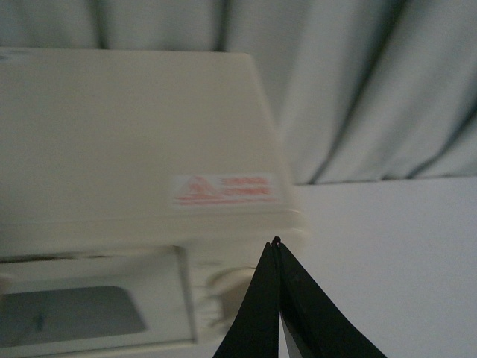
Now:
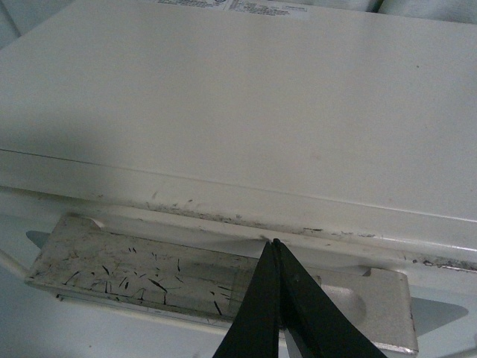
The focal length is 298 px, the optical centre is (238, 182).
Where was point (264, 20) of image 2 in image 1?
out of view
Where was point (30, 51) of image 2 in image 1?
out of view
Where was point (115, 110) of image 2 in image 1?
out of view
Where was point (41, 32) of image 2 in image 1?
out of view
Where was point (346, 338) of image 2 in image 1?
on the gripper
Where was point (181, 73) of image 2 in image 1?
out of view
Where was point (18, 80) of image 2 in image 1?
out of view
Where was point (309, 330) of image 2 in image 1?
on the gripper
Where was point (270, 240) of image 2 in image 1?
on the gripper
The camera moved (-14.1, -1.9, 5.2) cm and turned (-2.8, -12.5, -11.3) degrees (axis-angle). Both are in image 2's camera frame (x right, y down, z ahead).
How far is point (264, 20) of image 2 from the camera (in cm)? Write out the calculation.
Same point in image 1: out of view, so can't triangulate
Depth by eye: about 20.3 cm
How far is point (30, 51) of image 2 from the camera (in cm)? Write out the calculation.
Same point in image 1: out of view, so can't triangulate
Depth by eye: about 16.3 cm
